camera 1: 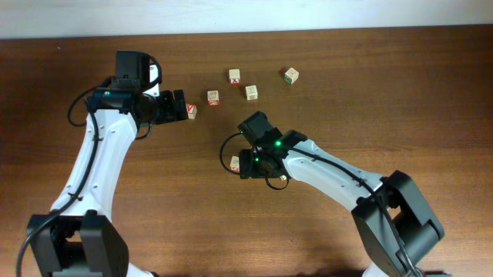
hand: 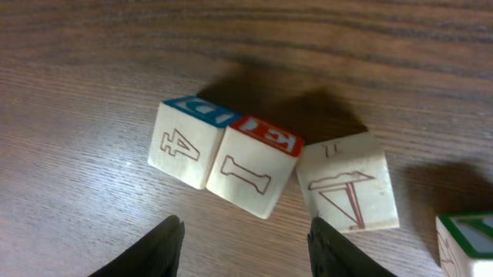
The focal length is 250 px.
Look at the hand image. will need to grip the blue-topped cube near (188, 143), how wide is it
1.2 inches.
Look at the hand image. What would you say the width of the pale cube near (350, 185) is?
1.2 inches.
